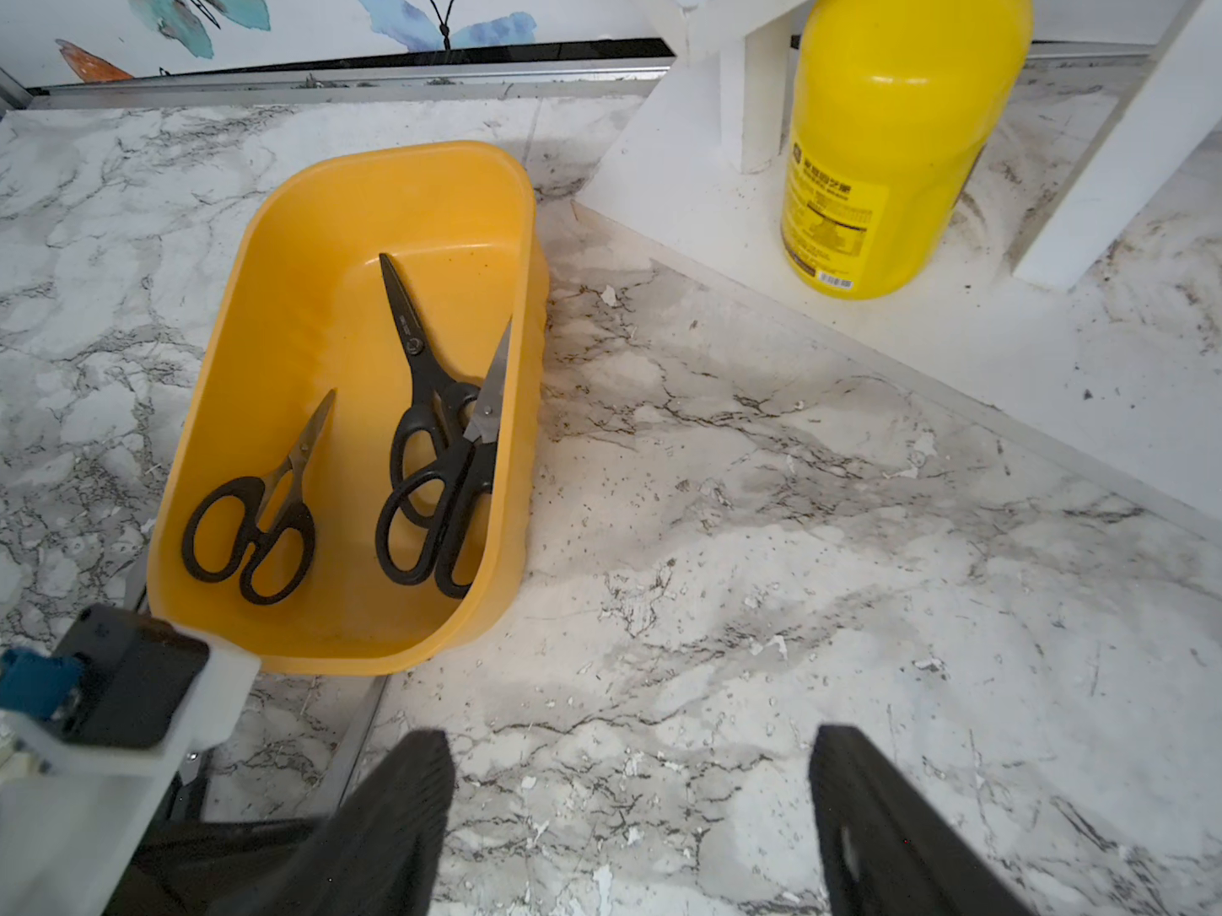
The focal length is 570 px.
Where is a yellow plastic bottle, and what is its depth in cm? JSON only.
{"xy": [916, 37], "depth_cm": 17.9}
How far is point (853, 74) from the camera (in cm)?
18.6
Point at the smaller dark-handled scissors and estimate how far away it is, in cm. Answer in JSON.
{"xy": [252, 491], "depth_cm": 27.9}
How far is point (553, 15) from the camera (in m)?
0.412
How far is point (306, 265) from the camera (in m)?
0.331
